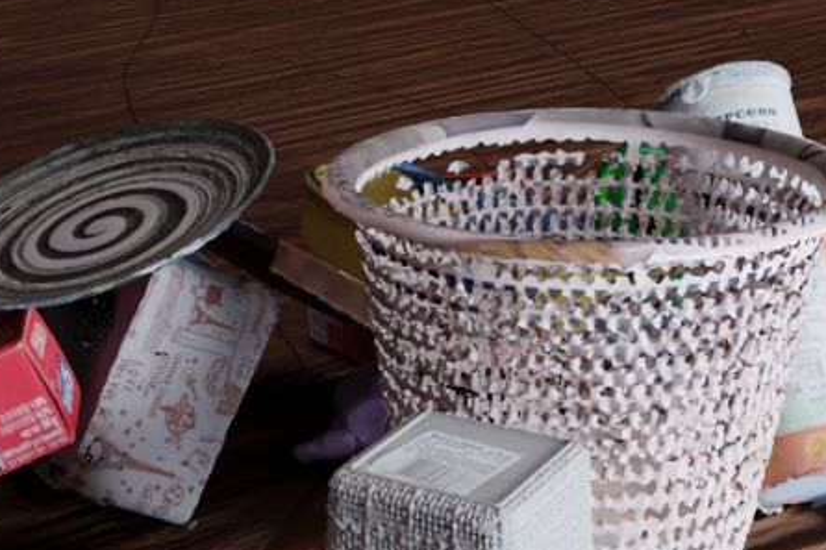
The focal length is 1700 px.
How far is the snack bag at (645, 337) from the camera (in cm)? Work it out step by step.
Endpoints: (560, 340), (707, 333)
Physical size: about 8.7 cm
Apparent size = sqrt((707 - 560)^2 + (340 - 333)^2) = 147 px
Distance from the camera = focal length * physical size / apparent size = 1700 * 8.7 / 147 = 100.6 cm
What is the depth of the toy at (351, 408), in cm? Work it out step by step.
Endpoints: (372, 364), (303, 463)
Physical size: about 6.6 cm
Apparent size = sqrt((372 - 303)^2 + (463 - 364)^2) = 121 px
Distance from the camera = focal length * physical size / apparent size = 1700 * 6.6 / 121 = 92.7 cm
